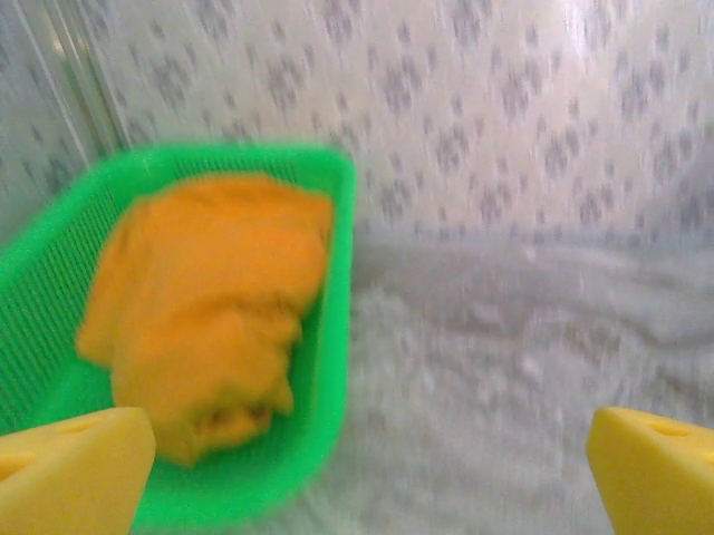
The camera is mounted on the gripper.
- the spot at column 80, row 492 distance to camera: 7 centimetres
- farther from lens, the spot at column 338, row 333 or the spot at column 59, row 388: the spot at column 59, row 388
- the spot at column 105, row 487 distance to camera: 8 centimetres
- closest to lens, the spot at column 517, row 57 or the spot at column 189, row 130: the spot at column 517, row 57
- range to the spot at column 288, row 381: 34 centimetres
